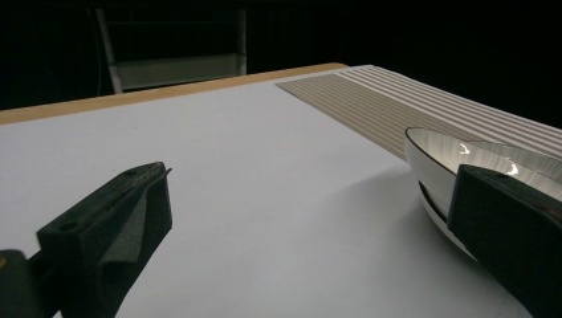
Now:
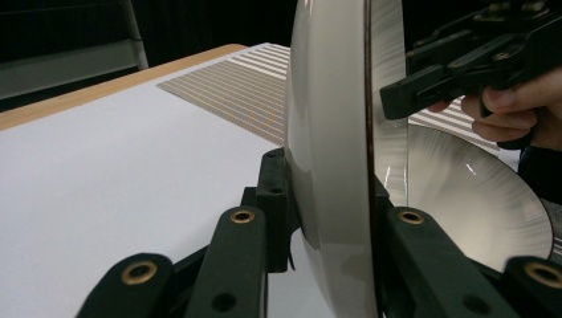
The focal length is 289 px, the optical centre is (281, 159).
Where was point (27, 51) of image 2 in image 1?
[158, 53]
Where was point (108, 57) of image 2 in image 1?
[215, 66]
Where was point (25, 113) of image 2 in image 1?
[175, 90]
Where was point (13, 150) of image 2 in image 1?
[170, 112]
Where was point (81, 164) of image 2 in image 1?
[218, 131]
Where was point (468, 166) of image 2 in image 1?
out of view
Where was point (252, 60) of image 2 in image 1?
[357, 76]
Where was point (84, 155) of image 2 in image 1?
[219, 125]
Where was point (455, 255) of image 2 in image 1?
on the gripper
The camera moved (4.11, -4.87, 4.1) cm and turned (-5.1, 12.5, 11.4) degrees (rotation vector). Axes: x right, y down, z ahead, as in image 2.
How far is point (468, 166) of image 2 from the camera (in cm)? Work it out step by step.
Same point in image 1: out of view, so can't triangulate
Depth: about 27.6 cm
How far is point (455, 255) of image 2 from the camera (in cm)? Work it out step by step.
Same point in image 1: it moves with the camera, so can't triangulate
Depth: about 5.9 cm
